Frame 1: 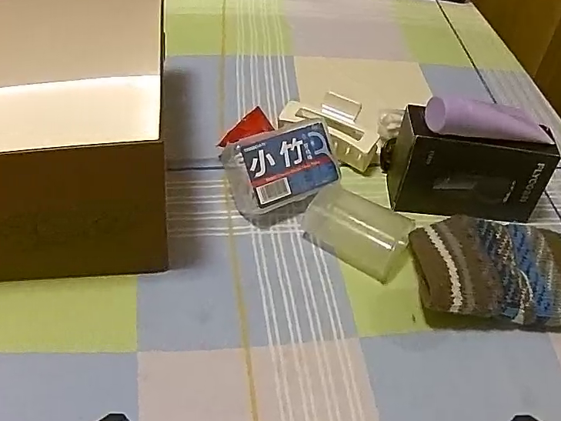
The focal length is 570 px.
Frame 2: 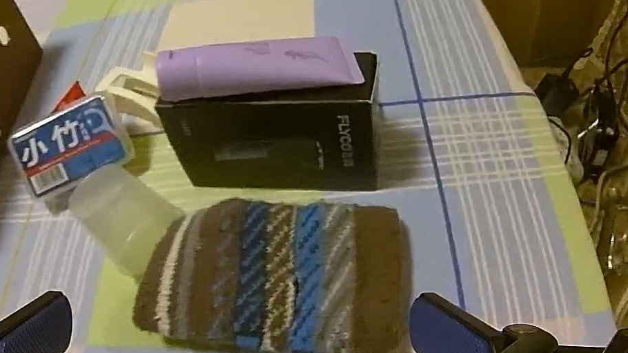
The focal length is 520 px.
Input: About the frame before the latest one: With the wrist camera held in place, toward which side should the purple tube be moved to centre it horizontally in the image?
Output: left
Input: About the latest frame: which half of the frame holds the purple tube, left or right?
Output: left
